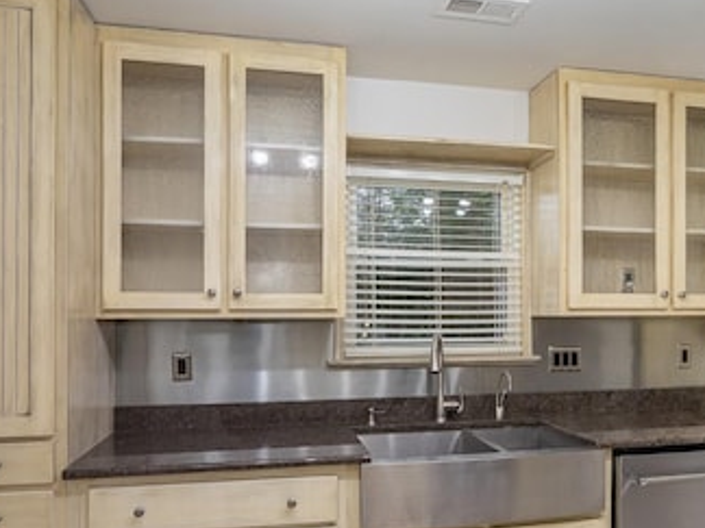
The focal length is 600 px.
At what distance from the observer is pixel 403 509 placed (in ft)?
6.45

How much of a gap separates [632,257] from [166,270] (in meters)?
2.05

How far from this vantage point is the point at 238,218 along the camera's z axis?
2301mm

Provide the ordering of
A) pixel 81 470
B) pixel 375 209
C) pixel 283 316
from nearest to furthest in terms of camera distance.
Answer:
pixel 81 470 < pixel 283 316 < pixel 375 209

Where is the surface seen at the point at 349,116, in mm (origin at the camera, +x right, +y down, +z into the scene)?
(-2, -645, 2786)

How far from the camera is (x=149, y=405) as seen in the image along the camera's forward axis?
8.06 ft

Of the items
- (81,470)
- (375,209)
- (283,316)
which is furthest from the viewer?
(375,209)

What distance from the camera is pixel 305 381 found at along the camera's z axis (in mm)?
2591

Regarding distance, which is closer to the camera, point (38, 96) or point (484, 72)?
point (38, 96)

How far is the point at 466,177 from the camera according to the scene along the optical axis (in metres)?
2.82

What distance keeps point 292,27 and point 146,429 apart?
166cm

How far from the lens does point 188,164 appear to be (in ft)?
7.86

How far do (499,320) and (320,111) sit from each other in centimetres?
123

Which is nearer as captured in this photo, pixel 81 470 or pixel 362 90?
pixel 81 470

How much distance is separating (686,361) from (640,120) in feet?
3.97

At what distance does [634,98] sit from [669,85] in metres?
0.18

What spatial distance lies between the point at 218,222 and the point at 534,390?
161 centimetres

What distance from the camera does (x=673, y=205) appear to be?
262 cm

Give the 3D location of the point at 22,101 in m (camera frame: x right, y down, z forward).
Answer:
(-0.99, -0.48, 1.95)

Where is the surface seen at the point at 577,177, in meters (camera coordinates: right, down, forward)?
(0.98, -0.36, 2.59)

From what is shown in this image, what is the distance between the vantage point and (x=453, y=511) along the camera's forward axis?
6.49ft

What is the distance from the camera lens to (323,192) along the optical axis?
7.87ft
